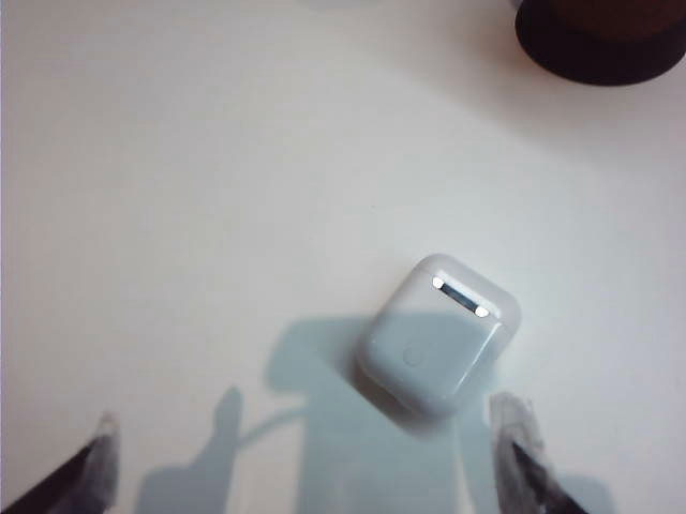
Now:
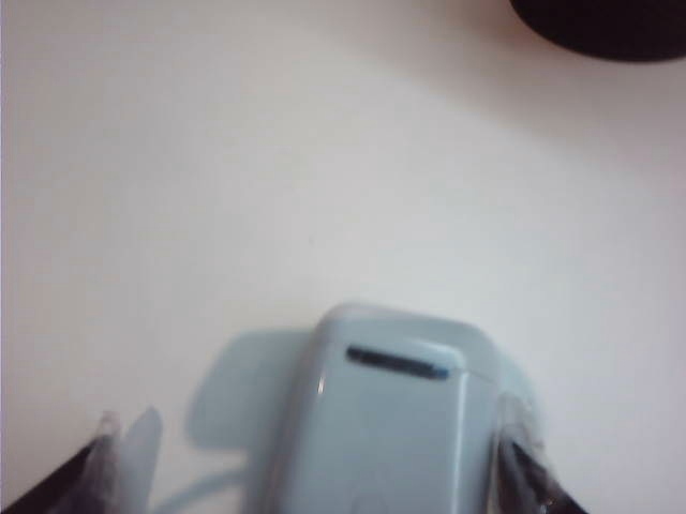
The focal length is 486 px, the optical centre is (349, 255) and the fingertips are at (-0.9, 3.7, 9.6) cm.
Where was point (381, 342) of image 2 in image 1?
[453, 281]
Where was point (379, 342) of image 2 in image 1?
[452, 281]
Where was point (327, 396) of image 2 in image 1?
[414, 300]
